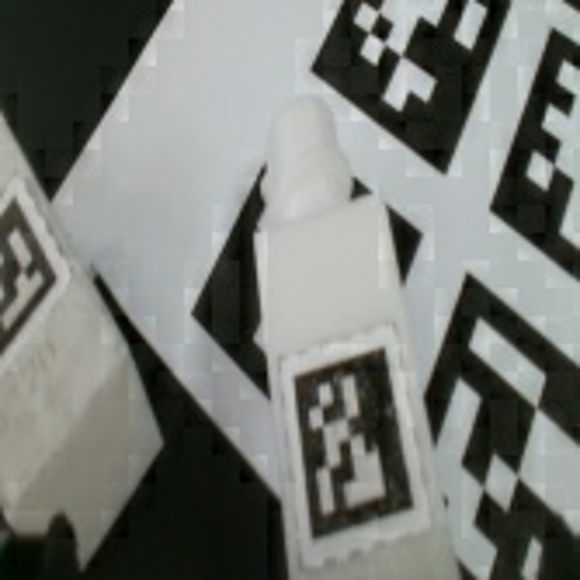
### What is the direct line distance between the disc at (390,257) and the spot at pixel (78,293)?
I don't see any disc in this image.

